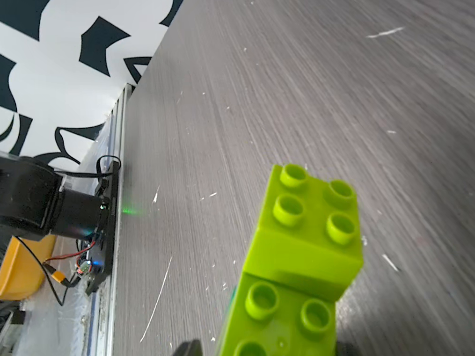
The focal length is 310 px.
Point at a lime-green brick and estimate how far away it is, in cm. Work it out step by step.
Position in the image: (278, 337)
Opposite edges: (226, 319), (335, 344)
Apparent size = sqrt((335 - 226)^2 + (344 - 319)^2) = 112 px
Physical size: about 3.0 cm
Depth = focal length * physical size / apparent size = 310 * 3.0 / 112 = 8.3 cm
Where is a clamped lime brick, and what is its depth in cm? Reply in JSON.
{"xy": [303, 199], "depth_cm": 9.4}
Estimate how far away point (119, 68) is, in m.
0.647
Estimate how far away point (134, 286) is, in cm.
35.2
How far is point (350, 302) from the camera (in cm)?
15.3
